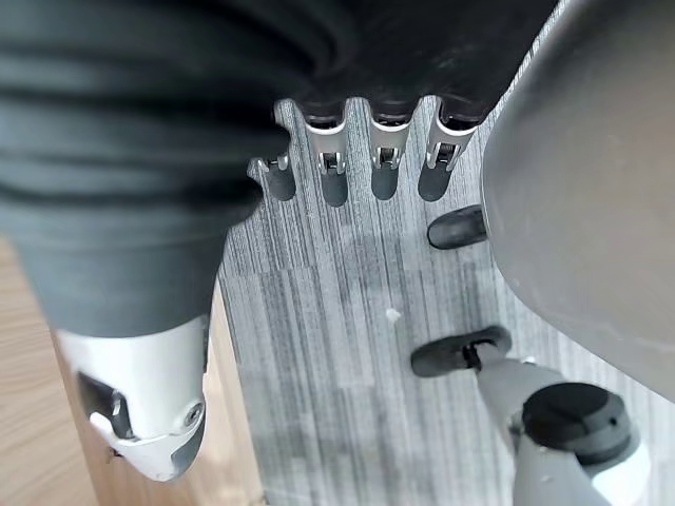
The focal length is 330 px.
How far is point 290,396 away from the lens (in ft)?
2.136

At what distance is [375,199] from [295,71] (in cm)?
53.8

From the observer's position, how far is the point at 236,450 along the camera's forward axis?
61.7 centimetres

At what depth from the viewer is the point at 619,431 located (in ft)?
0.830

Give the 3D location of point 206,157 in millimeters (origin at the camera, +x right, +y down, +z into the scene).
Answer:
(-18, -18, 52)

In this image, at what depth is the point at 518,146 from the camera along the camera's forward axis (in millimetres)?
145

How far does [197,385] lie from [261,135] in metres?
0.064

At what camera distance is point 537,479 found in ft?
0.847

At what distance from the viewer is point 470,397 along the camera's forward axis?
594 mm

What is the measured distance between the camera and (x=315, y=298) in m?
0.620

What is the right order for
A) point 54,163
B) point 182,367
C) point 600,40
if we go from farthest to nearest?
1. point 600,40
2. point 182,367
3. point 54,163

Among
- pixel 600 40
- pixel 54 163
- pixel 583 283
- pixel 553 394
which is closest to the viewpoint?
pixel 54 163

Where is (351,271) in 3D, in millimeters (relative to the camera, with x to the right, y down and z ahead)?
(52, 3, 602)

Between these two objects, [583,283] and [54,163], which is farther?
[583,283]

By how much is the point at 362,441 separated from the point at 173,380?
2.130ft

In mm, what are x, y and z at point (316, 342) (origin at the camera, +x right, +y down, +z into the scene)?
(-12, 139, 630)

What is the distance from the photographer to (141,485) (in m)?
0.636

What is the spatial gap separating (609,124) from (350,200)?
19.24 inches

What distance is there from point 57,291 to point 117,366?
0.020 m

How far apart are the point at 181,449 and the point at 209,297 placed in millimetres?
53

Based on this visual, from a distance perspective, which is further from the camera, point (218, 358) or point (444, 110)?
point (218, 358)

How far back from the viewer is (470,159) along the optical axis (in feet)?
1.784

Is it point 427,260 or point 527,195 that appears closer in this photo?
point 527,195
